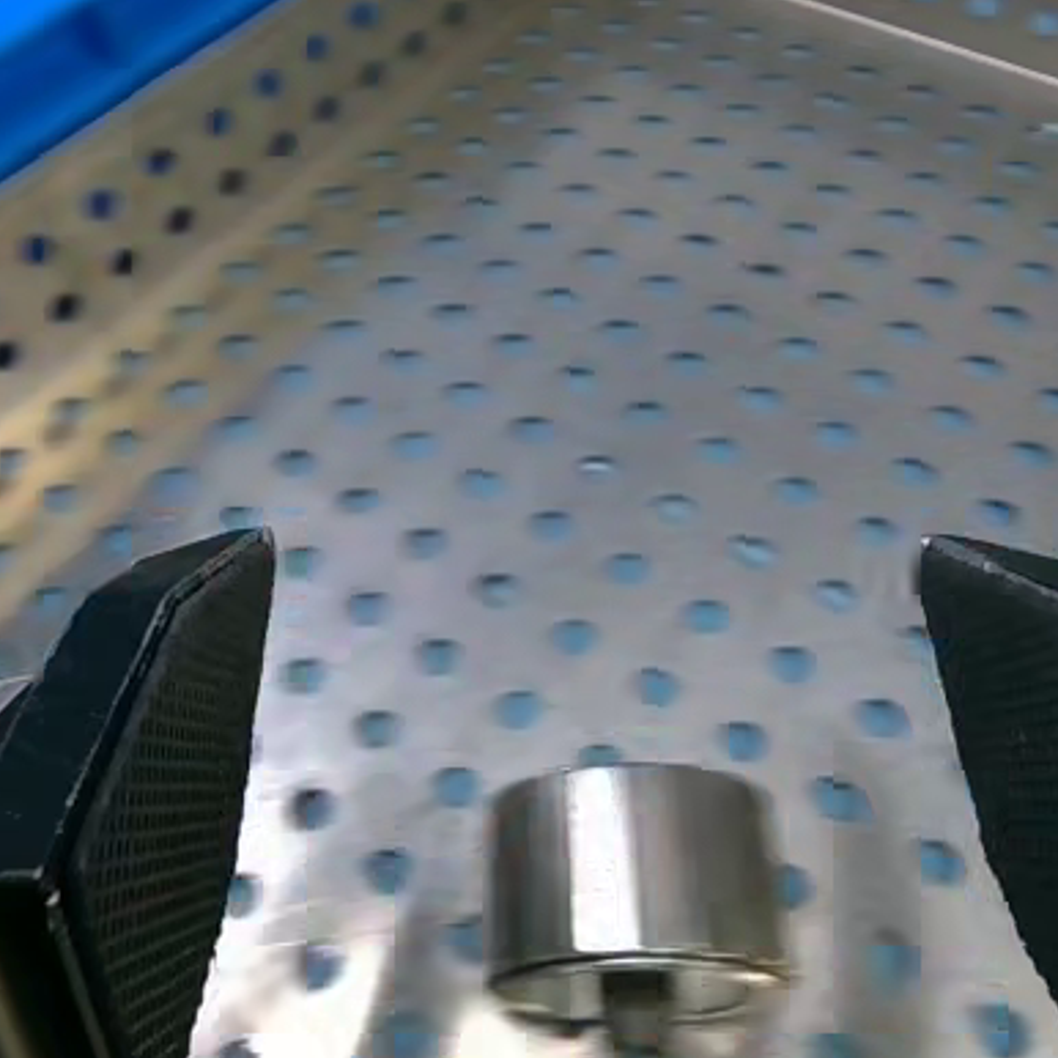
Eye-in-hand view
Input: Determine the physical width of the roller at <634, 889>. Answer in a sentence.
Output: It's about 36 mm across.
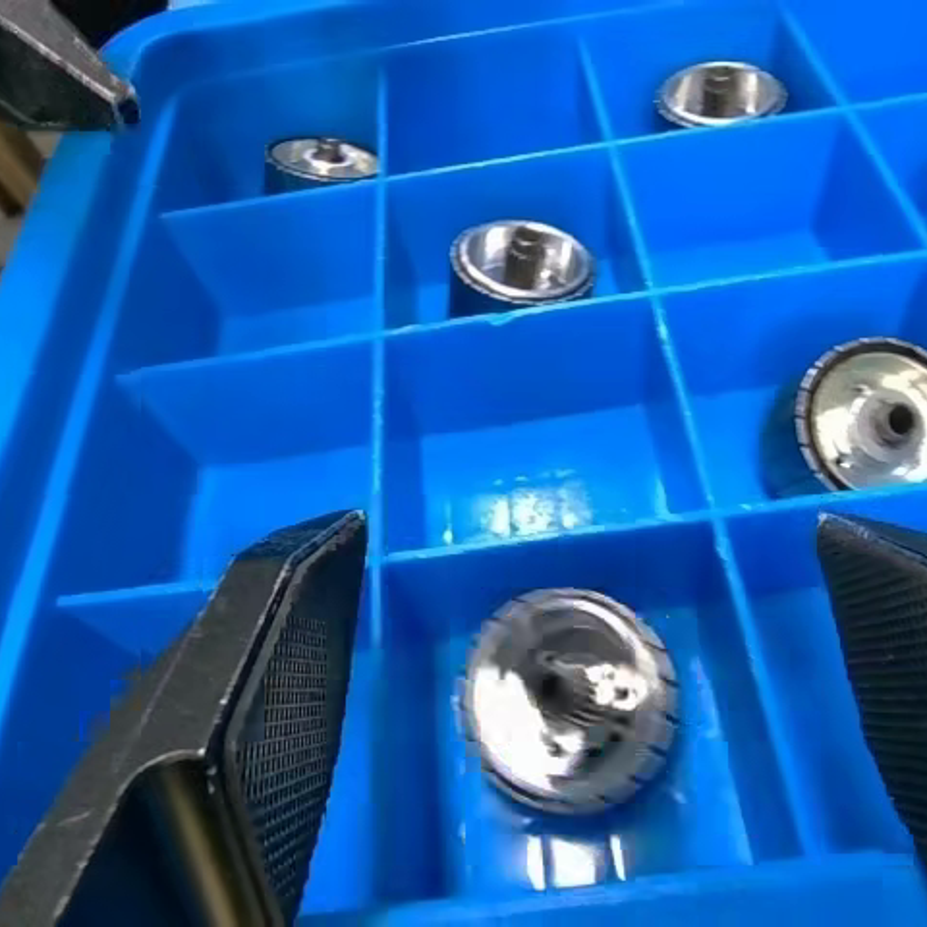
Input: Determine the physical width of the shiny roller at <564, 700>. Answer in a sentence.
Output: It's about 34 mm across.
